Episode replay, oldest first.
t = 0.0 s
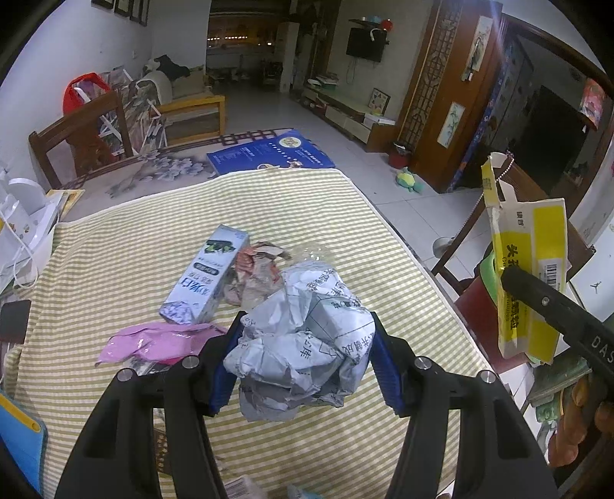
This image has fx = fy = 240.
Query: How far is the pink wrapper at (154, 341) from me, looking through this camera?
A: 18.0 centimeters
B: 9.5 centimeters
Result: A
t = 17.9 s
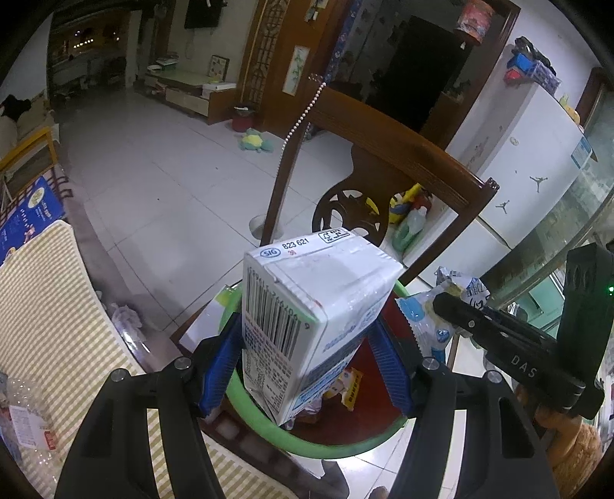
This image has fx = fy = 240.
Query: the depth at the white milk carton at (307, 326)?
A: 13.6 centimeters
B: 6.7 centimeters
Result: B
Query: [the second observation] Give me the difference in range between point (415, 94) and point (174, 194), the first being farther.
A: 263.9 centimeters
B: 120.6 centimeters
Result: B
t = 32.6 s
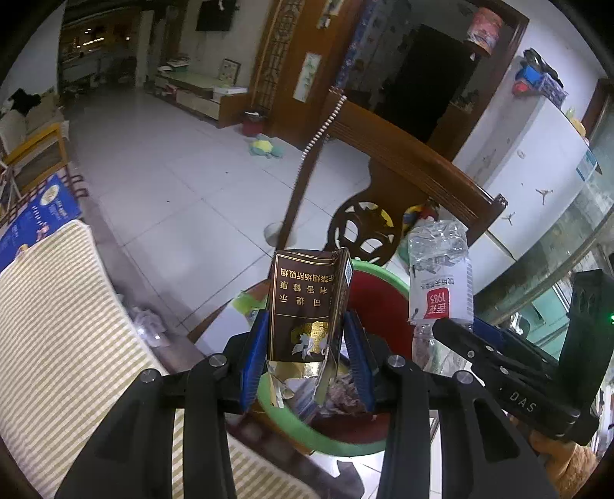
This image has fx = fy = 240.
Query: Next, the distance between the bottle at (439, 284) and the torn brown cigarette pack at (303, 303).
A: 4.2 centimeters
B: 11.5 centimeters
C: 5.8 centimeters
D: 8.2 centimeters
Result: B
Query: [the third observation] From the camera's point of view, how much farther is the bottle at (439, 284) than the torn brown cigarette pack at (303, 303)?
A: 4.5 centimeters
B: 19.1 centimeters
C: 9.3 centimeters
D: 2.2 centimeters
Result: A
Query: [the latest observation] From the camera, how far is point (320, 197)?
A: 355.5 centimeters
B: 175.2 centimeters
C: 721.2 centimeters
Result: B
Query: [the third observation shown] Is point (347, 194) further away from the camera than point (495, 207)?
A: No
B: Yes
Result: B
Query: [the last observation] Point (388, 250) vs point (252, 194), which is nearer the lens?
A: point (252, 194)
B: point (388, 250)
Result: B
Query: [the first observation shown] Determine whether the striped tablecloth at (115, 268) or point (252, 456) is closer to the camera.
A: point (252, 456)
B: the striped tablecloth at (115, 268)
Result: A
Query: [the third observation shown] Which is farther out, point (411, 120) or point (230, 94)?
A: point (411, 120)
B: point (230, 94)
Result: A
